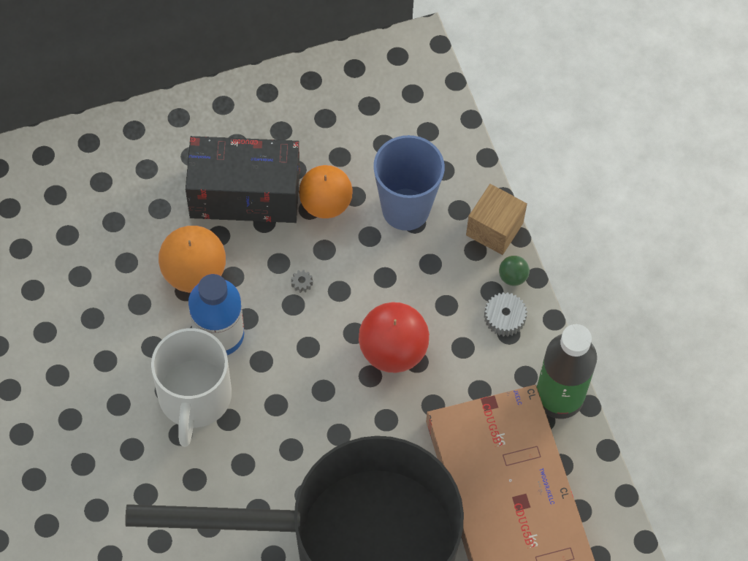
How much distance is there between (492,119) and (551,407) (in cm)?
120.6

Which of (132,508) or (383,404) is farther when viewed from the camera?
(383,404)

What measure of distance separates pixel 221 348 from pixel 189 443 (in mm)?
107

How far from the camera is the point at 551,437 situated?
2.001m

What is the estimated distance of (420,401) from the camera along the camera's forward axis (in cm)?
204.8

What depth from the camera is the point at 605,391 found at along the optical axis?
9.689 feet

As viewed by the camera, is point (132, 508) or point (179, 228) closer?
point (132, 508)

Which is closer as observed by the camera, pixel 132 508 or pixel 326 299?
pixel 132 508

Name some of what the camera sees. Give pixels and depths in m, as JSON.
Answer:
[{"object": "cube", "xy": [496, 219], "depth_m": 2.090}, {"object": "gear", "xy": [300, 285], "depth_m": 2.094}]

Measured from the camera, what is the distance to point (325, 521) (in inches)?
78.13

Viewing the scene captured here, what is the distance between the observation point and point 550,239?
3.065 m

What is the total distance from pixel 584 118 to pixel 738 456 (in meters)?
0.632

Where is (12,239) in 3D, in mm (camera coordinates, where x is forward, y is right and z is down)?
(2121, -405, -45)

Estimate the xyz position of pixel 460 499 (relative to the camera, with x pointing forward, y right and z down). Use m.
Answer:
(1.902, 0.087, 0.220)

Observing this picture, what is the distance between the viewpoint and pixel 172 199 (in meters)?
2.147

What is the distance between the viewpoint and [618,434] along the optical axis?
2924 mm

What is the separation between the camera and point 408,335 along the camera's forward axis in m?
2.008

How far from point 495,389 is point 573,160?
1135mm
